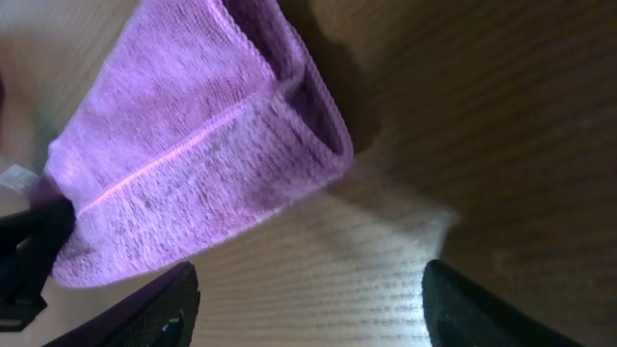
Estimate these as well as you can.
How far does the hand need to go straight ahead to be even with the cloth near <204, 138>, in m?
Something like 0.053 m.
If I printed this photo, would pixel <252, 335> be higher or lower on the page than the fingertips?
Pixel <252, 335> is lower in the photo.
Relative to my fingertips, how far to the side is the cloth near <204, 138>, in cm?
Something like 4.3 cm left.
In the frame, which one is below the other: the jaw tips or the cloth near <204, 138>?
The jaw tips appear below the cloth near <204, 138> in the frame.
